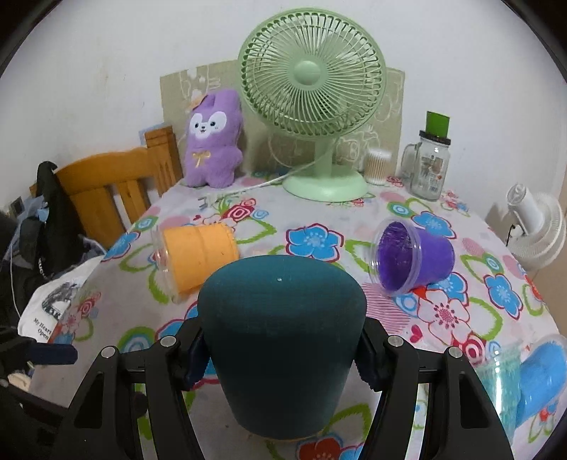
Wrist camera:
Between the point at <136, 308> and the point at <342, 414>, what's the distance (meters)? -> Looks like 0.222 meters.
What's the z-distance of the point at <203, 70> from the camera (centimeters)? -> I'd say 37.3 centimeters.
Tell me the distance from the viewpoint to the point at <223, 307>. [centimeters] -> The camera is 7.0 centimeters from the point at <223, 307>.
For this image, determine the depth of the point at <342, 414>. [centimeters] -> About 11.6 centimeters from the camera.
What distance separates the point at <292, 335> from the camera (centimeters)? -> I'd estimate 6.1 centimeters.
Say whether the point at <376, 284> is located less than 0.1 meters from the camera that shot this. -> No.
